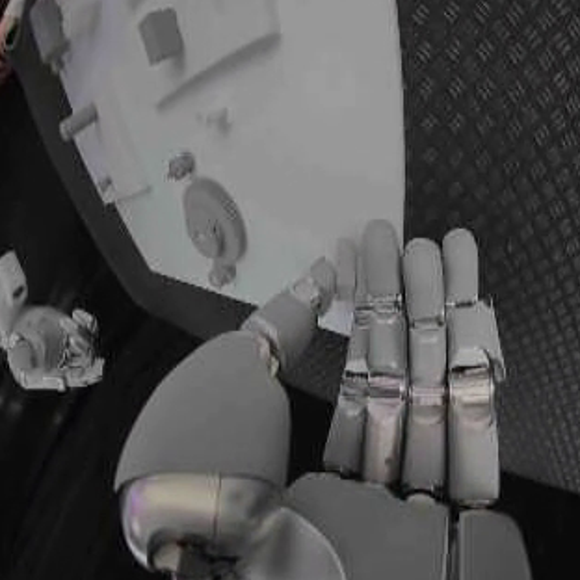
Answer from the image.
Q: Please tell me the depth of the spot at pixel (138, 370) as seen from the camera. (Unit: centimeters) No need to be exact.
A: About 113 cm
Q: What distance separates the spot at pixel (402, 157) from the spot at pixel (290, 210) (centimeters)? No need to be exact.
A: About 7 cm
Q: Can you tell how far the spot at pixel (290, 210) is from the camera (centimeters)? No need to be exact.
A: About 15 cm
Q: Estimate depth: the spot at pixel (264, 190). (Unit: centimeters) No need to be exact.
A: About 16 cm
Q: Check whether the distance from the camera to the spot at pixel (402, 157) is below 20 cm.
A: Yes
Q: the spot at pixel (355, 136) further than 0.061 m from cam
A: Yes
